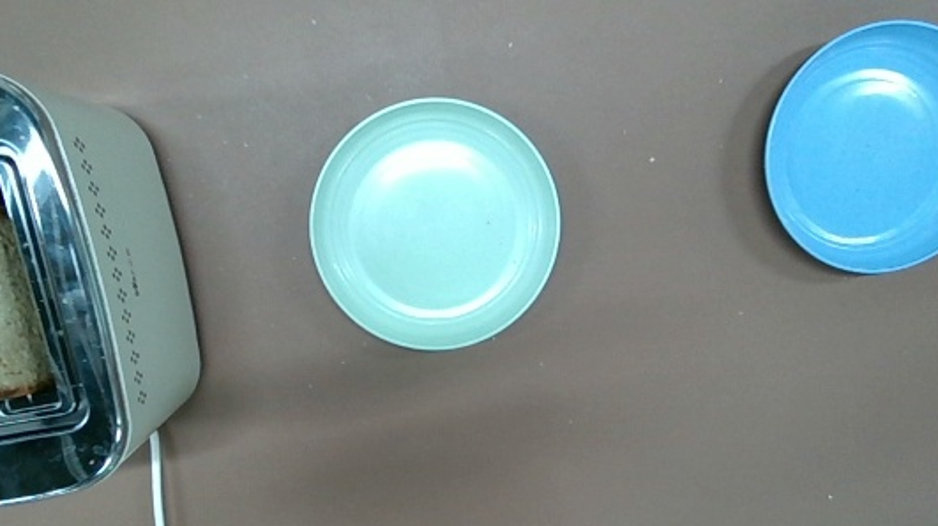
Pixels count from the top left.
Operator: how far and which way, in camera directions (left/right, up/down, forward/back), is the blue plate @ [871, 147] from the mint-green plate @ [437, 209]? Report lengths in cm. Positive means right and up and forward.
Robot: [+35.6, +5.2, -0.1]
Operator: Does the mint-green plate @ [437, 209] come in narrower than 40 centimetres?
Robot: yes
